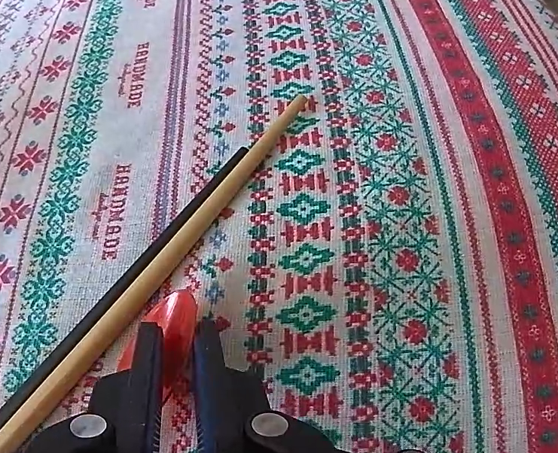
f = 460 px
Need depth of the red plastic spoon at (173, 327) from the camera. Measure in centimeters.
12.2
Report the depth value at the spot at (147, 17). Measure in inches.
8.3
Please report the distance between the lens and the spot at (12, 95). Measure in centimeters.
19.9
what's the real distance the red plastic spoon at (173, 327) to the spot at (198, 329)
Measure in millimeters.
9
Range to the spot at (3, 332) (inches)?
5.5
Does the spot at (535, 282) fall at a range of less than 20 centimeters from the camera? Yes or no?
Yes.
